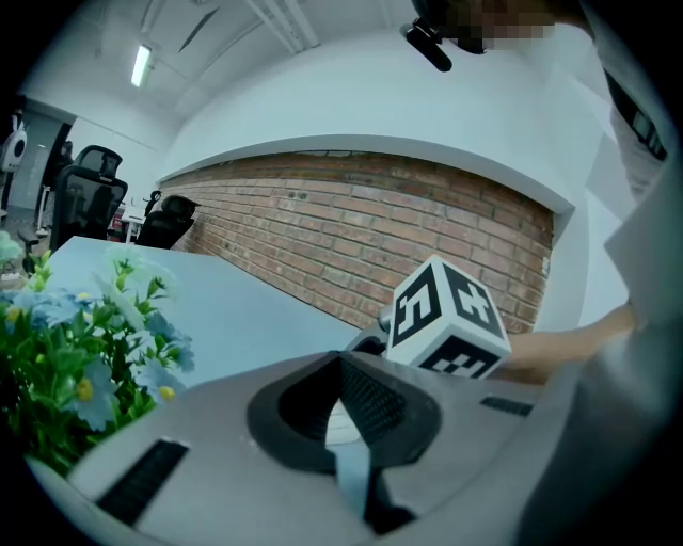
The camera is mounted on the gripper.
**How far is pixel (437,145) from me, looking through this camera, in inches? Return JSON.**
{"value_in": 15.5}

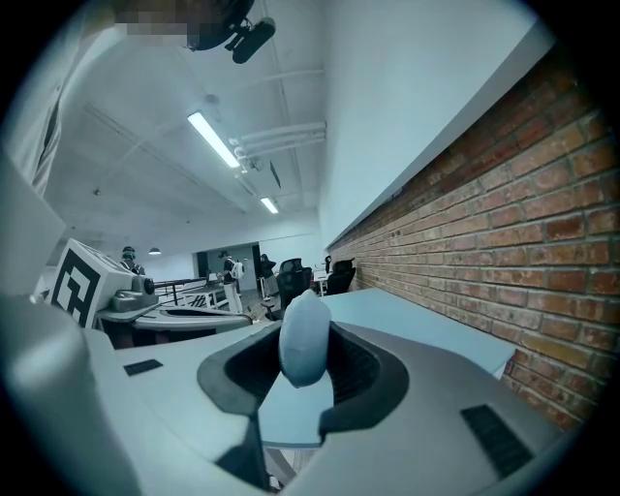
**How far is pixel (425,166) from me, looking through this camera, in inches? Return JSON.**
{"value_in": 20.2}

